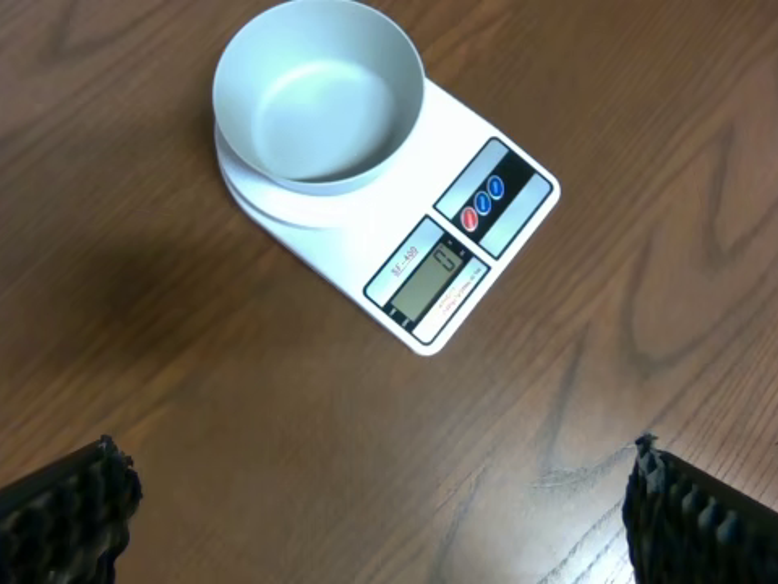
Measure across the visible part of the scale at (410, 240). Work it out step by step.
Physical size: about 15.3 cm
Edge pixels: (308, 264), (447, 94)
Apparent size = sqrt((447 - 308)^2 + (264 - 94)^2) = 220 px
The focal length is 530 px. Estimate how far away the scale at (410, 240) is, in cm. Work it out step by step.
Depth = focal length * physical size / apparent size = 530 * 15.3 / 220 = 36.9 cm
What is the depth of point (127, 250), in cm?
36.2
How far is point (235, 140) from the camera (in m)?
0.298
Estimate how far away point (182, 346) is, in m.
0.348
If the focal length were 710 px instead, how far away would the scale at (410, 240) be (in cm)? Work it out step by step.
Depth = focal length * physical size / apparent size = 710 * 15.3 / 220 = 49.4 cm
